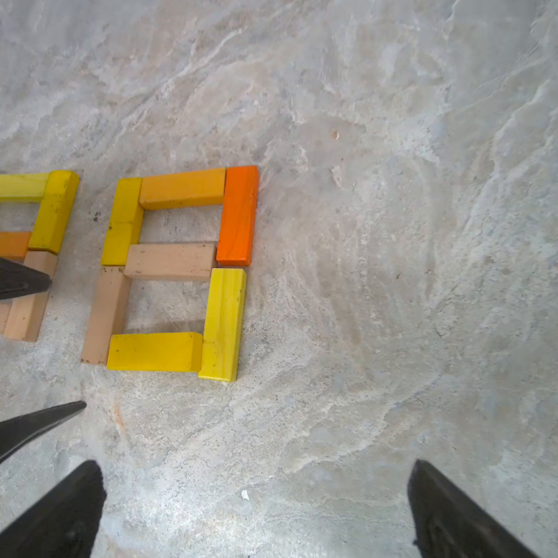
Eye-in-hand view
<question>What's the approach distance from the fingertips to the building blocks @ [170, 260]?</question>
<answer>About 0.209 meters, forward only.</answer>
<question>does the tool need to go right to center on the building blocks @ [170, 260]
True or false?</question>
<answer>false</answer>
